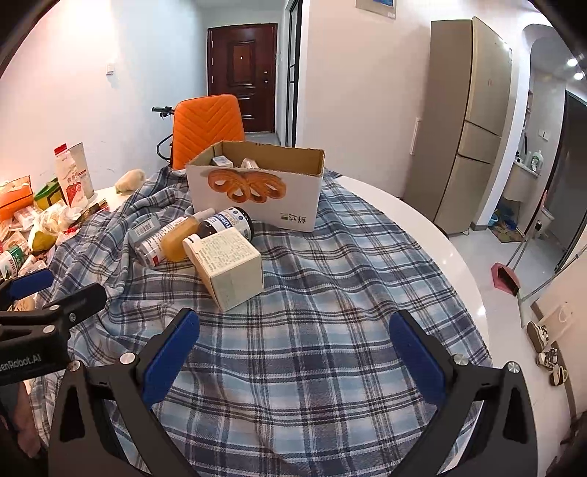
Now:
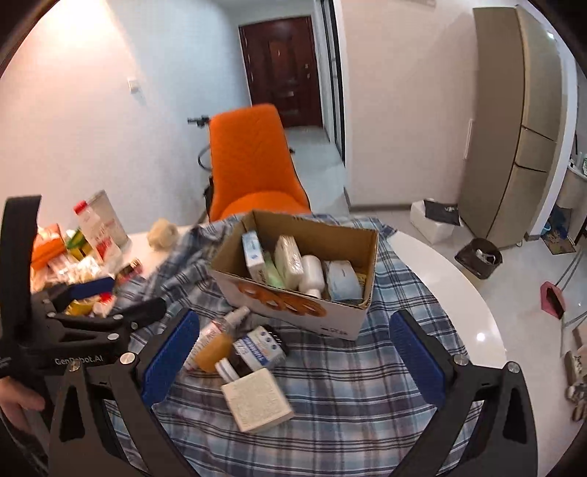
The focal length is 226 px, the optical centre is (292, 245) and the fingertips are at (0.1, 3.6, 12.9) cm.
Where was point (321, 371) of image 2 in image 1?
[284, 249]
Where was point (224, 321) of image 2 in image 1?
[192, 216]
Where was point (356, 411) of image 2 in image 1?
[325, 281]
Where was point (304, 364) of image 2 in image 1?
[267, 246]
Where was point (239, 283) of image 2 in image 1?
[211, 174]
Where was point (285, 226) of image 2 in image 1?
[248, 153]
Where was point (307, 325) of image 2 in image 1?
[269, 218]
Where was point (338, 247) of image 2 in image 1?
[292, 167]
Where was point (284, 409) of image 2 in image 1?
[255, 252]
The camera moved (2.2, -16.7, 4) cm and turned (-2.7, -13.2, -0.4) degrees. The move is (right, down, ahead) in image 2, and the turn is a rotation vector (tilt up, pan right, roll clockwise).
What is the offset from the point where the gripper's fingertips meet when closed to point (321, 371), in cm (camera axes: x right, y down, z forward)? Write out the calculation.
In image 1: (284, 249)
Lens distortion: too large to triangulate
Estimated depth ≈ 25.1 cm
Right of the camera ≈ 3.6 cm
Down from the camera ≈ 15.9 cm
Offset = (right, down, depth) - fingertips = (3.6, 15.9, 25.1) - (0.1, 3.6, 12.9) = (3.5, 12.3, 12.2) cm
Would the fingertips close on that exact spot? no
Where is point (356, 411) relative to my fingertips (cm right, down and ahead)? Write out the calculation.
In image 1: (325, 281)
Lens distortion: too large to triangulate
Estimated depth ≈ 20.6 cm
Right of the camera ≈ 7.5 cm
Down from the camera ≈ 19.7 cm
Offset = (right, down, depth) - fingertips = (7.5, 19.7, 20.6) - (0.1, 3.6, 12.9) = (7.4, 16.1, 7.7) cm
Would the fingertips close on that exact spot? no
